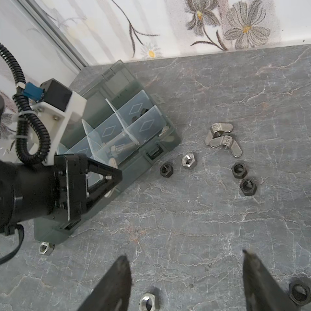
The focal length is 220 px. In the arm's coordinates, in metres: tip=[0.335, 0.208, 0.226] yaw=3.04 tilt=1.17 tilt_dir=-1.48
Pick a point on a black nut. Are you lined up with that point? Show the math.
Black nut: pixel (299, 293)
Going straight down, the gripper lands at: (259, 303)
Error right in the picture ≈ 0.046 m
Error up in the picture ≈ 0.007 m
Picture right, in the arm's axes = (cos(yaw), sin(yaw)) = (cos(3.04), sin(3.04)) = (-0.995, 0.101)
Picture up, in the arm's axes = (-sin(yaw), cos(yaw)) = (-0.101, -0.995)
Move = error right × picture right + error up × picture up = 0.046 × (-0.995, 0.101) + 0.007 × (-0.101, -0.995) = (-0.046, -0.002) m
Goal = tip + move = (0.335, 0.208) + (-0.046, -0.002) = (0.289, 0.206) m
Length of the move = √((-0.046)² + (-0.002)²) = 0.046 m
Lined up (within 0.02 m)? 0.046 ≥ 0.02, so no
